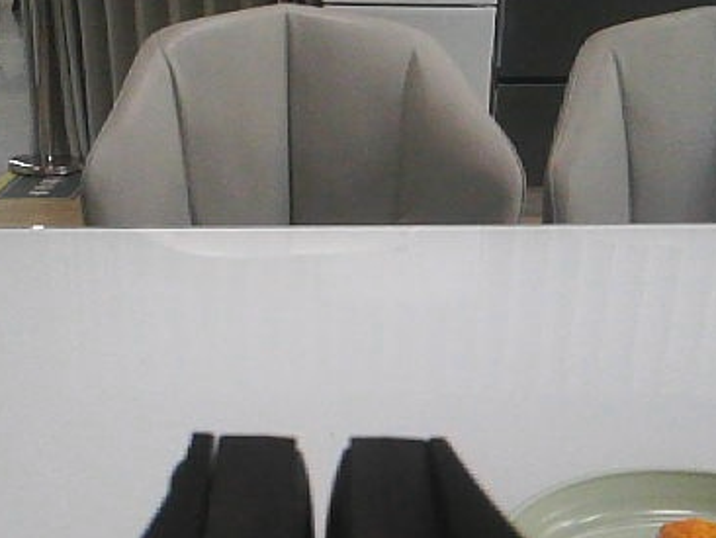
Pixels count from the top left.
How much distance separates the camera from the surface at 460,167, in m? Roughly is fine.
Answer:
About 1.07 meters.
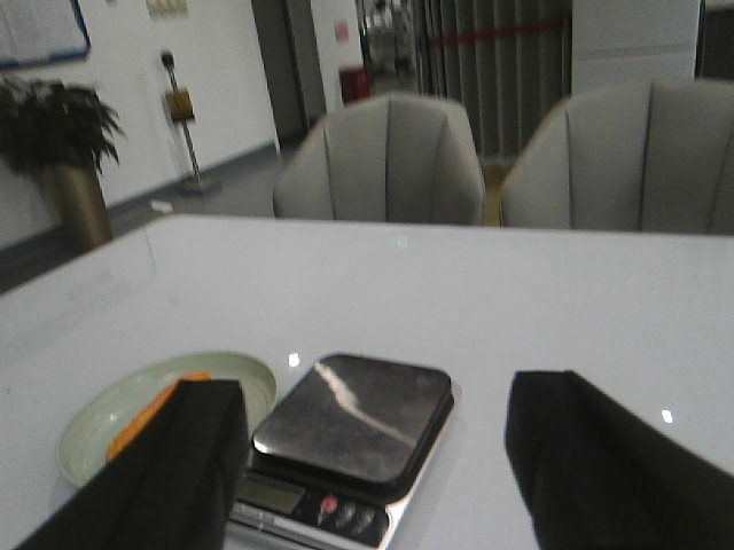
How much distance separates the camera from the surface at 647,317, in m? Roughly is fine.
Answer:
About 0.62 meters.
